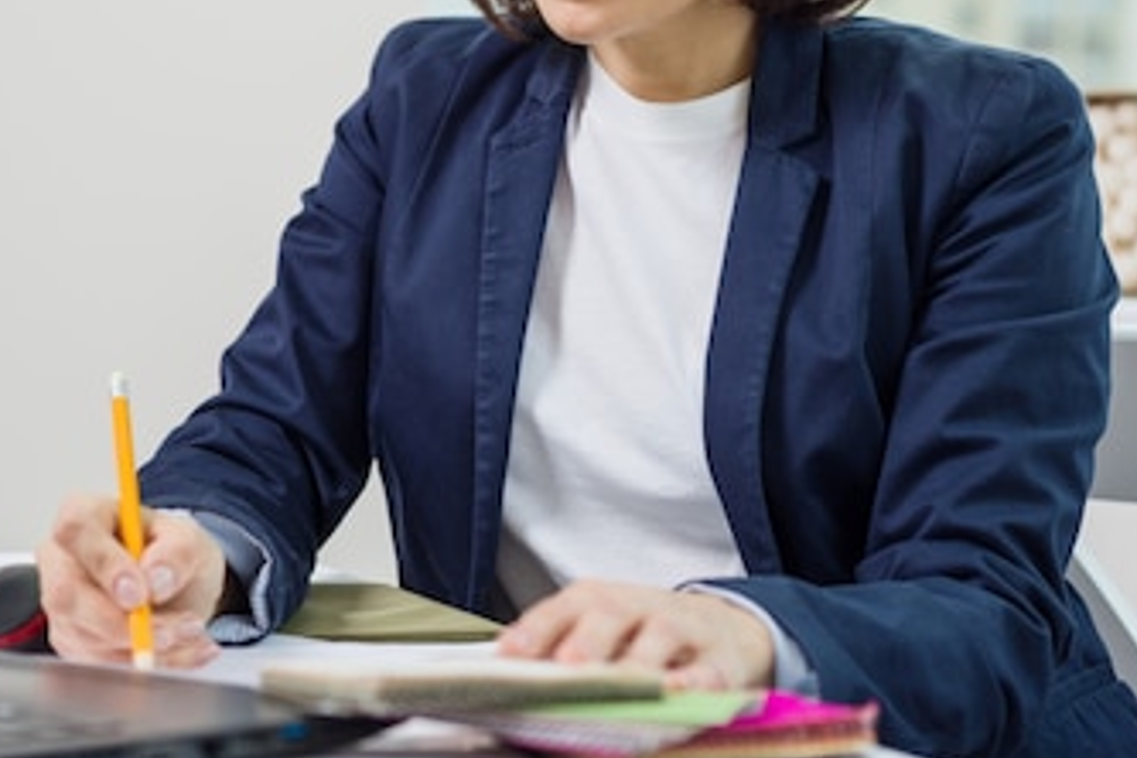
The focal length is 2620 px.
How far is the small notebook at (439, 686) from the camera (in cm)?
81.7
